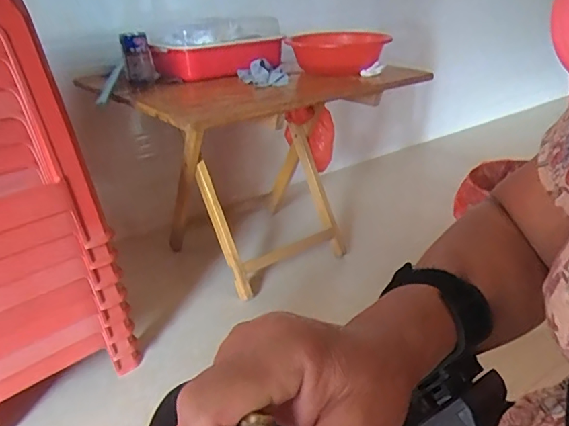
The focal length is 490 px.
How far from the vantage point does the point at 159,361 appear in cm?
108.9

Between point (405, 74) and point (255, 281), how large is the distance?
635mm

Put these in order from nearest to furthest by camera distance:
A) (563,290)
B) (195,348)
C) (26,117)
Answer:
1. (563,290)
2. (26,117)
3. (195,348)

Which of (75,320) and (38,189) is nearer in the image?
(38,189)

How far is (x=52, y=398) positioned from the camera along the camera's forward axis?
960 mm

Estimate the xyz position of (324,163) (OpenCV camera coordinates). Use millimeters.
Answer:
(119, -147, 1467)

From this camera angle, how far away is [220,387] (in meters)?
0.174

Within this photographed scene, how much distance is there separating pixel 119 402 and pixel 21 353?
0.701ft

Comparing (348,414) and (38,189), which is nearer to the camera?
(348,414)

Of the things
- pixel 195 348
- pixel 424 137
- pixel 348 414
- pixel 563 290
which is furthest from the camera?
pixel 424 137

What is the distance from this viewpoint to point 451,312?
271 millimetres

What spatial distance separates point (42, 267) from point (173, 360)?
37.0cm

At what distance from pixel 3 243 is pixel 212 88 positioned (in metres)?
0.576

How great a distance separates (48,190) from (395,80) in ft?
2.577

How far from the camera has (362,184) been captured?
1.943m

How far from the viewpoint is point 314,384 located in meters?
0.184

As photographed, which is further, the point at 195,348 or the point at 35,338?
the point at 195,348

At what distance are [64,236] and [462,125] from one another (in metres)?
1.977

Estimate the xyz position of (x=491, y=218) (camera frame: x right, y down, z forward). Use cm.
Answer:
(14.4, 0.3, 34.2)

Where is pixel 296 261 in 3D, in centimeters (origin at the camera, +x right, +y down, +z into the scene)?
(3.3, 13.6, 137.7)

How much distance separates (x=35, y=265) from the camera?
864mm

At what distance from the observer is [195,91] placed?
115.6 centimetres

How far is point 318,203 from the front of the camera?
4.610 feet
